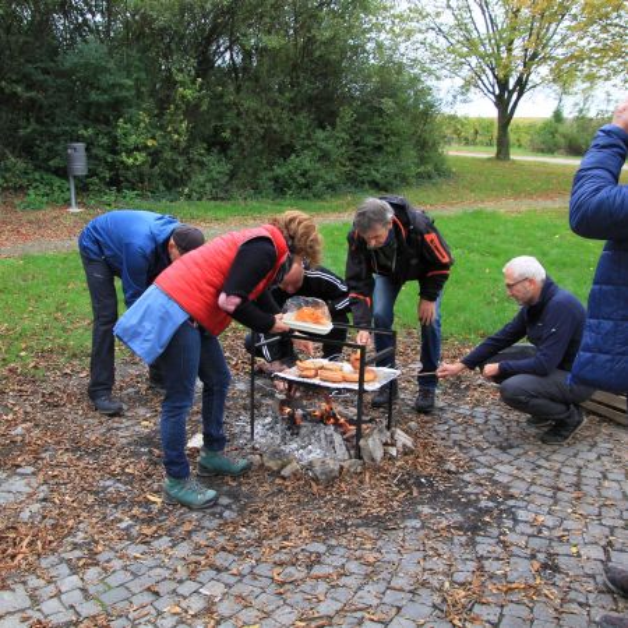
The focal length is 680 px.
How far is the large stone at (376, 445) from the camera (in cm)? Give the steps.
Opposite edges: (376, 427), (376, 464)
Actual size ≈ 22.4 cm
Size in the image = 464 − 427 = 37 px
Distance = focal length × actual size / size in the image = 680 × 22.4 / 37 = 411.7 cm
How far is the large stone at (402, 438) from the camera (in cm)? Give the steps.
Opposite edges: (399, 428), (399, 451)
Actual size ≈ 14.7 cm
Size in the image = 451 − 428 = 23 px
Distance = focal length × actual size / size in the image = 680 × 14.7 / 23 = 434.6 cm
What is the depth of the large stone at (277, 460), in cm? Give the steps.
Opposite edges: (262, 459), (293, 459)
Actual size ≈ 18.6 cm
Size in the image = 293 − 262 = 31 px
Distance = focal length × actual size / size in the image = 680 × 18.6 / 31 = 408.0 cm
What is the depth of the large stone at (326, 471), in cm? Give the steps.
Opposite edges: (307, 470), (340, 470)
Actual size ≈ 19.4 cm
Size in the image = 340 − 307 = 33 px
Distance = focal length × actual size / size in the image = 680 × 19.4 / 33 = 399.8 cm
